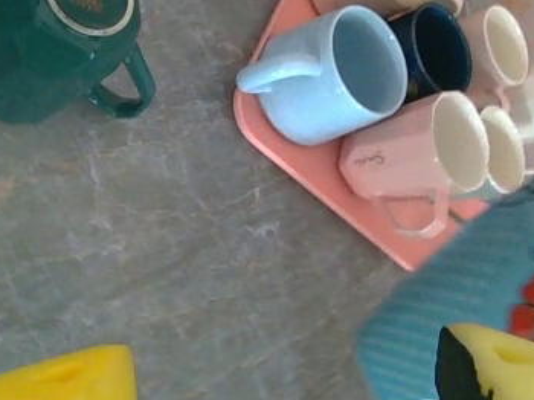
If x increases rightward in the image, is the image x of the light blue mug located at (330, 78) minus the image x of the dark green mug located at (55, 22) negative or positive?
positive
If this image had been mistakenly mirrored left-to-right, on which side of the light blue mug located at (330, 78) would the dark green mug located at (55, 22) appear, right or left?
right
